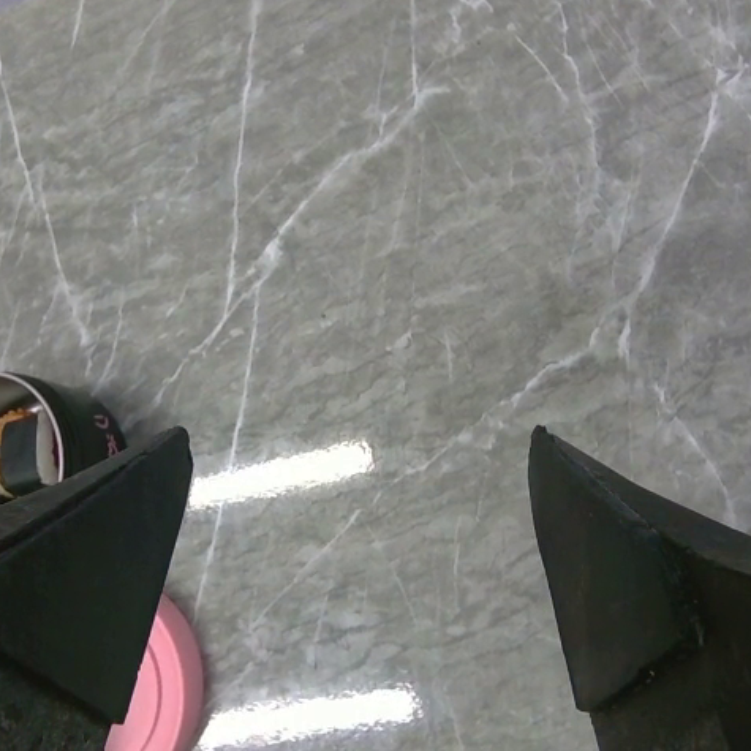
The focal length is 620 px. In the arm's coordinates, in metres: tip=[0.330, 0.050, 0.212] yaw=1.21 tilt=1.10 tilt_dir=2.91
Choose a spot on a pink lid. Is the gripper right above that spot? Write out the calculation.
Pink lid: at (163, 718)
Where the gripper would land: (462, 474)
Gap right in the image ≈ -0.162 m
Gap up in the image ≈ -0.131 m
Image right, in the arm's axes = (cos(yaw), sin(yaw)) = (cos(1.21), sin(1.21)) = (0.353, 0.936)
Image up, in the arm's axes = (-sin(yaw), cos(yaw)) = (-0.936, 0.353)
Move = gap right × image right + gap up × image up = -0.162 × (0.353, 0.936) + (-0.131) × (-0.936, 0.353) = (0.065, -0.198) m
New position = tip + move = (0.330, 0.050) + (0.065, -0.198) = (0.395, -0.148) m
Distance to move = √(0.065² + (-0.198)²) = 0.208 m
Lined up (within 0.02 m)? 0.208 ≥ 0.02, so no
